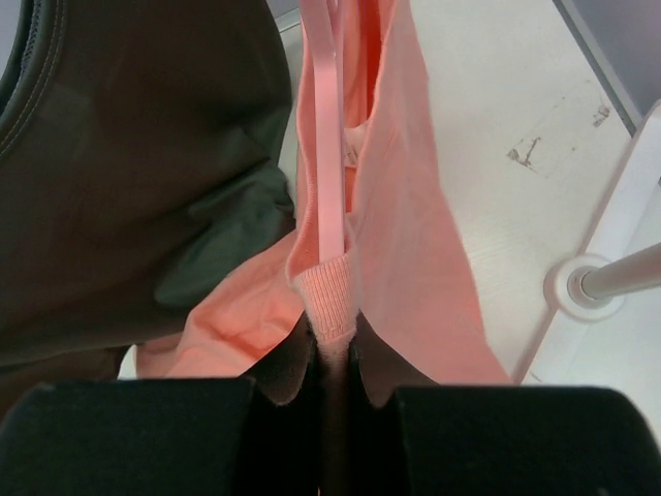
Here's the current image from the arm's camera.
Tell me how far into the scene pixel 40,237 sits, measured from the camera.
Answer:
25.2 centimeters
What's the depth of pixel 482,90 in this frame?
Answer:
42.3 centimeters
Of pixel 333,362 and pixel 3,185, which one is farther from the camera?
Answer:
pixel 3,185
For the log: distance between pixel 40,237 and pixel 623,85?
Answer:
51.4 centimeters
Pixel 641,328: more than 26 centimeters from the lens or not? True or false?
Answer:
true
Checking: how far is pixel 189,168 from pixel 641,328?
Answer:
41.5 centimeters
